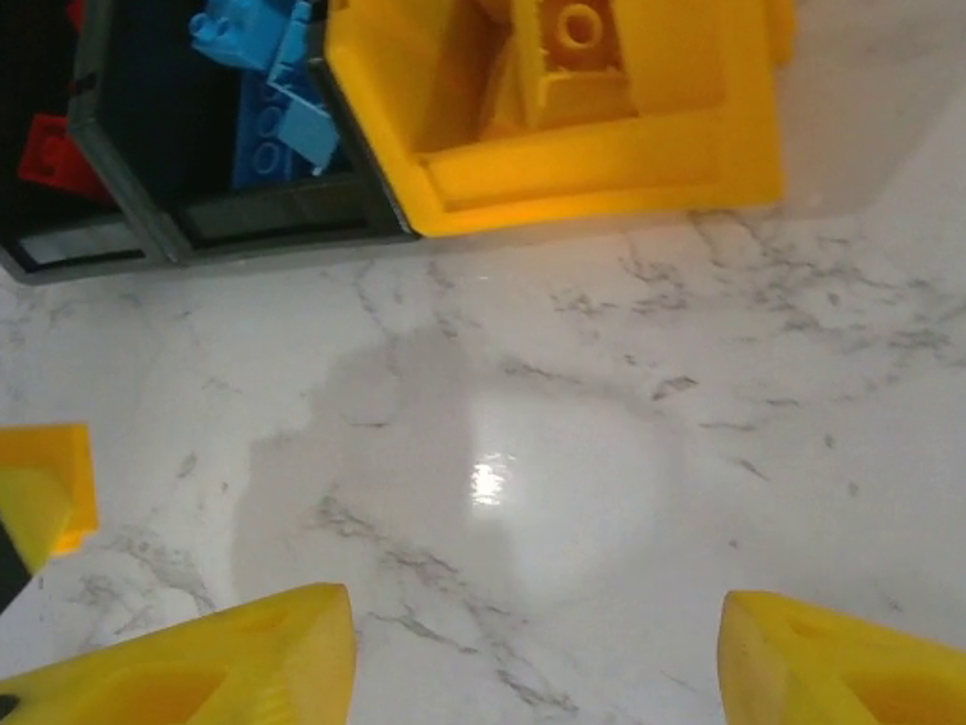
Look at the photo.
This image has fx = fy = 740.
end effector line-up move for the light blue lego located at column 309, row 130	3.4 inches left, then 1.1 inches up
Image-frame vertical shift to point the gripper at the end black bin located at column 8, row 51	up
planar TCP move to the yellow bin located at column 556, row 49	0.2 inches right, then 2.3 inches up
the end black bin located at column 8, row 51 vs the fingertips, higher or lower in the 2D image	higher
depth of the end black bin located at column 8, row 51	13.8 inches
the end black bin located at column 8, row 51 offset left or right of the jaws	10.0 inches left
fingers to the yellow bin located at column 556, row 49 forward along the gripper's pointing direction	6.8 inches
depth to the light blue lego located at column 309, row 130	10.8 inches
